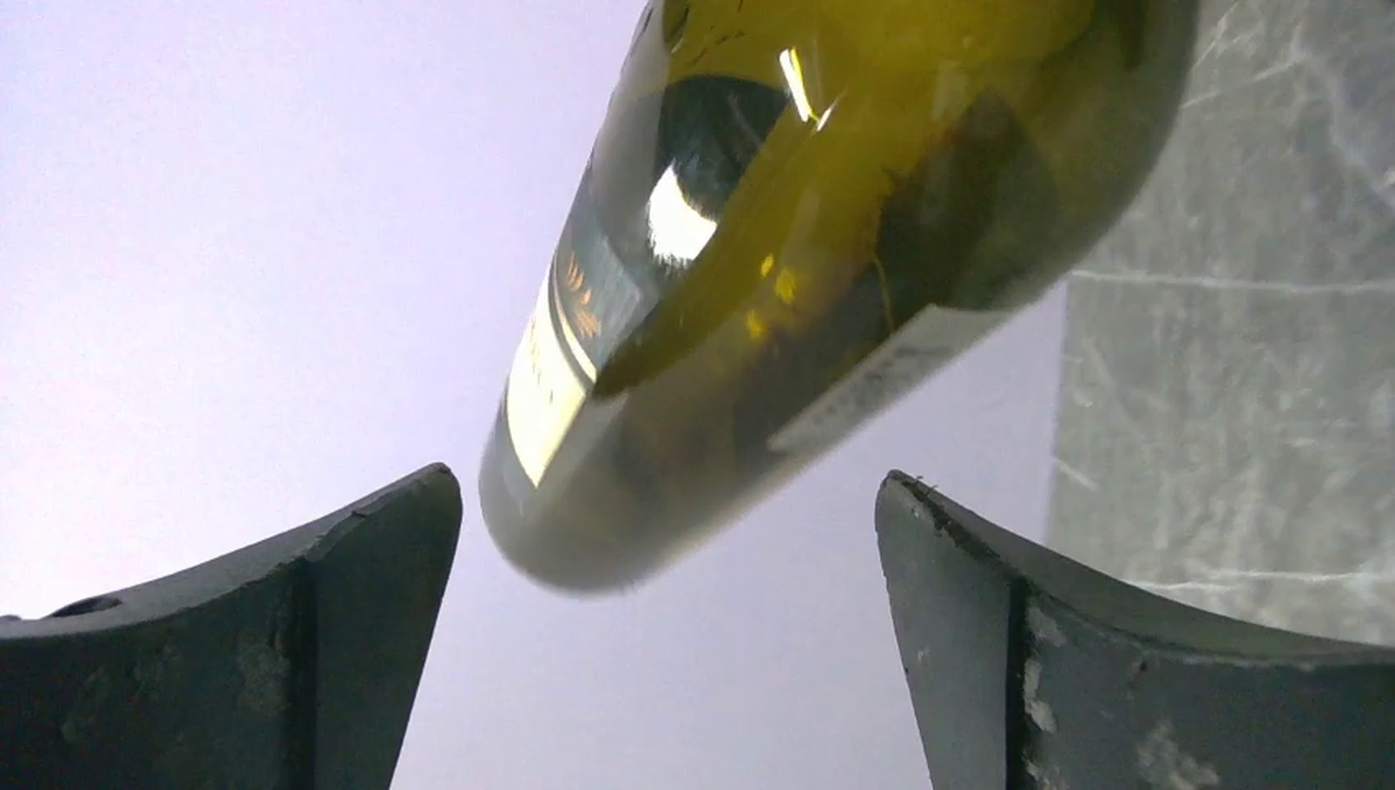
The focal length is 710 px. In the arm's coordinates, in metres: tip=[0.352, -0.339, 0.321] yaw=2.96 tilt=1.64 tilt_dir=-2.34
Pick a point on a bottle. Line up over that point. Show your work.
Bottle: at (869, 160)
Where the gripper would land: (666, 482)
Offset right in the image ≈ 0.065 m
Offset up in the image ≈ -0.057 m, after correcting for the viewing angle (in raw pixels, the point is above the landing spot)
Image right, in the arm's axes = (cos(yaw), sin(yaw)) = (cos(2.96), sin(2.96)) = (-0.984, 0.181)
Image up, in the arm's axes = (-sin(yaw), cos(yaw)) = (-0.181, -0.984)
Move = offset right · image right + offset up · image up = 0.065 · (-0.984, 0.181) + (-0.057) · (-0.181, -0.984) = (-0.054, 0.068) m
Target = tip + move = (0.352, -0.339) + (-0.054, 0.068) = (0.298, -0.271) m
Distance to move = √((-0.054)² + 0.068²) = 0.087 m
Lined up already (within 0.02 m)? 0.087 ≥ 0.02, so no
